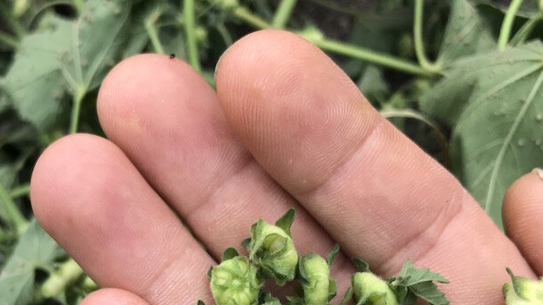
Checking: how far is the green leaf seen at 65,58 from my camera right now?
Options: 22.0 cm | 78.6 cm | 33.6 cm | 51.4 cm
33.6 cm
